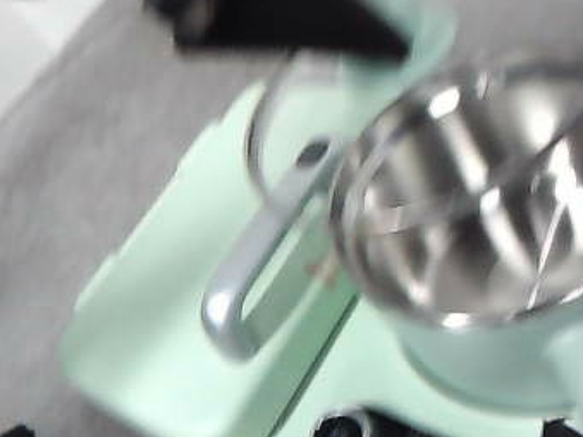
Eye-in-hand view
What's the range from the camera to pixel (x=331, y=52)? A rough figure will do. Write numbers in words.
thirty-four centimetres
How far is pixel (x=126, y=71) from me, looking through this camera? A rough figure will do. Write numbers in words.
eighty-eight centimetres
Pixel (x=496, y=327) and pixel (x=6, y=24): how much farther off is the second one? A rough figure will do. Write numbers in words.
one hundred twenty-six centimetres
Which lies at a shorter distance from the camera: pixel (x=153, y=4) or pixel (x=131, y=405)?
pixel (x=153, y=4)
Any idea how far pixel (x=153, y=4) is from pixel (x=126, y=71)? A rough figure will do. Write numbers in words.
sixty-one centimetres
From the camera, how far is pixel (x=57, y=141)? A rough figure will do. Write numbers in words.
eighty-four centimetres
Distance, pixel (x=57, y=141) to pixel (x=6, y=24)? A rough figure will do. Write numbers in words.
eighty-three centimetres
